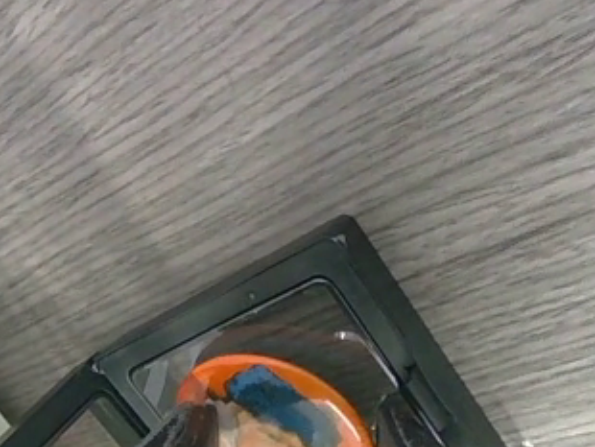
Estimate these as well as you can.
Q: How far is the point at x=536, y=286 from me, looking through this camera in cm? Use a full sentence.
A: The photo places the point at x=536, y=286 at a depth of 12.7 centimetres.
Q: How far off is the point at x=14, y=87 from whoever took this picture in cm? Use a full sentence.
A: The distance between the lens and the point at x=14, y=87 is 15.0 centimetres.
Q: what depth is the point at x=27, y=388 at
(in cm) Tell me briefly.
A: The point at x=27, y=388 sits 19.0 centimetres from the camera.
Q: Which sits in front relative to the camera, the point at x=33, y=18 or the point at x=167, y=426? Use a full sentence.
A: Between the point at x=167, y=426 and the point at x=33, y=18, the nearer to the camera turns out to be the point at x=167, y=426.
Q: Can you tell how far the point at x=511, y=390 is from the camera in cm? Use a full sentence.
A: The point at x=511, y=390 lies at roughly 13.7 centimetres from the camera.
